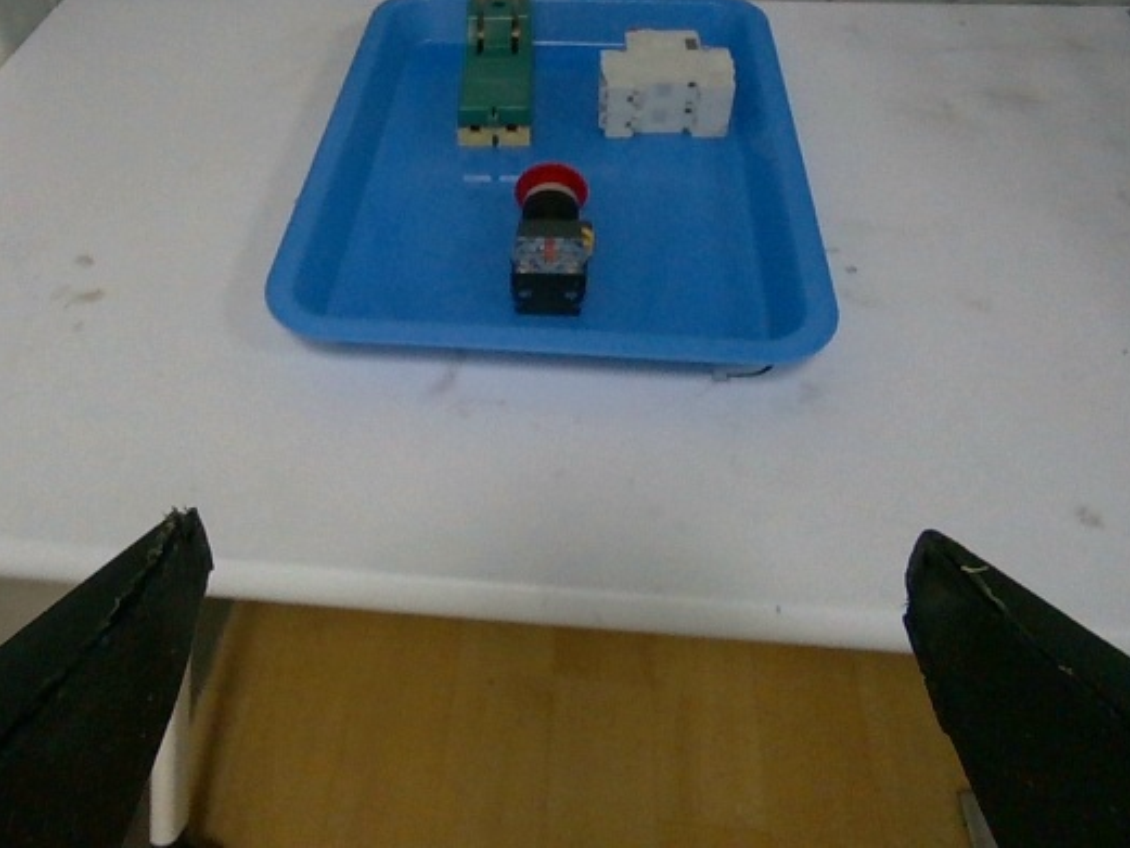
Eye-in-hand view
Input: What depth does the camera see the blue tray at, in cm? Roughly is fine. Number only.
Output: 47
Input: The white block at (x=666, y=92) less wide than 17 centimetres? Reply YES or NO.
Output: YES
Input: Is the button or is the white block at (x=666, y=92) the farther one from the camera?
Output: white block
